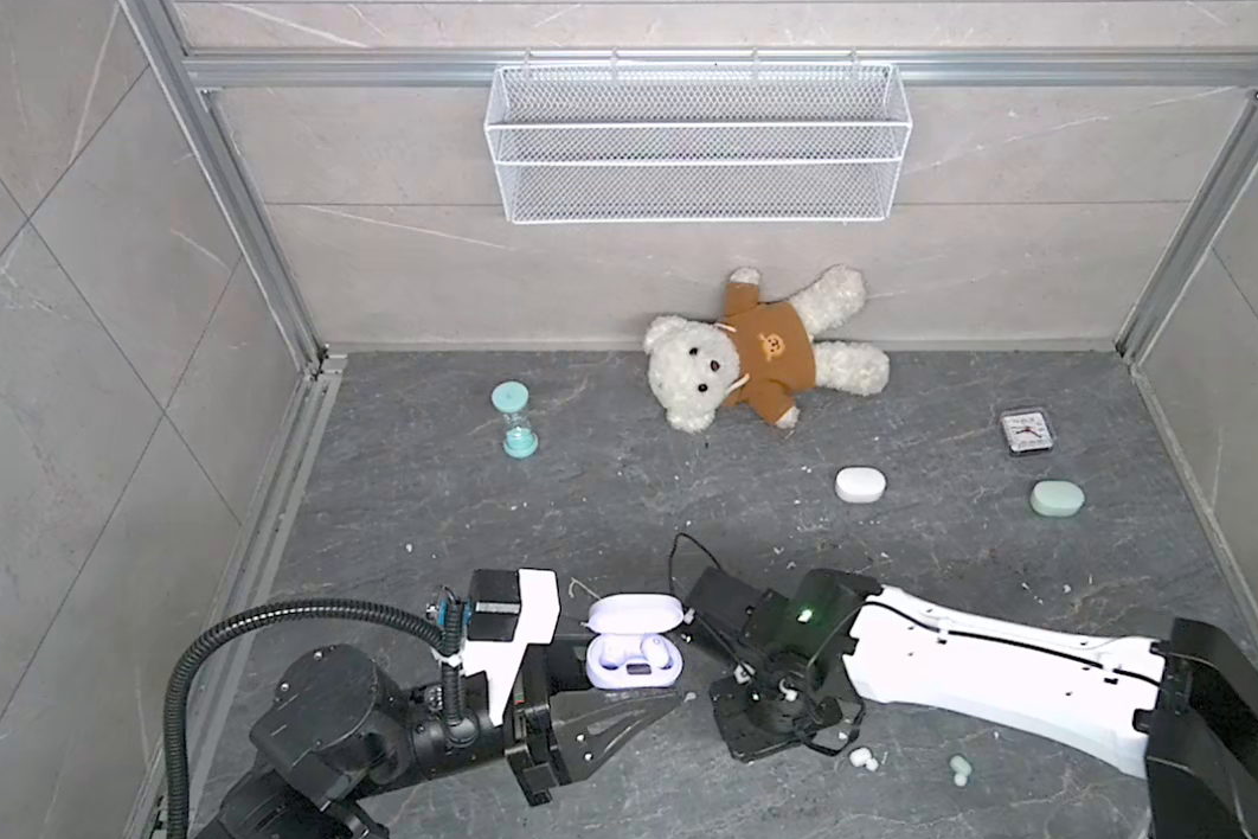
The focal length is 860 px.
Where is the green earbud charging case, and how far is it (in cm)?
(1052, 497), 105.6 cm
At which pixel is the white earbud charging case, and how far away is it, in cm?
(854, 484), 106.4 cm
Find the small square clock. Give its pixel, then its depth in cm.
(1026, 430), 111.1 cm
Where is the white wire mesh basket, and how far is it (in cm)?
(804, 147), 90.9 cm
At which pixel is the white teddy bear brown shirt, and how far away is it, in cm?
(762, 354), 112.6 cm
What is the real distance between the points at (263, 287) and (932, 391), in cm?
91.1
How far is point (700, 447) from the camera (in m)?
1.125
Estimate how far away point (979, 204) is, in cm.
108.7
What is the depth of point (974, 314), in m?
1.232
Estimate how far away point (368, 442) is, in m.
1.130
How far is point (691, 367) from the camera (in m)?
1.091
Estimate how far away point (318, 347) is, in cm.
124.9
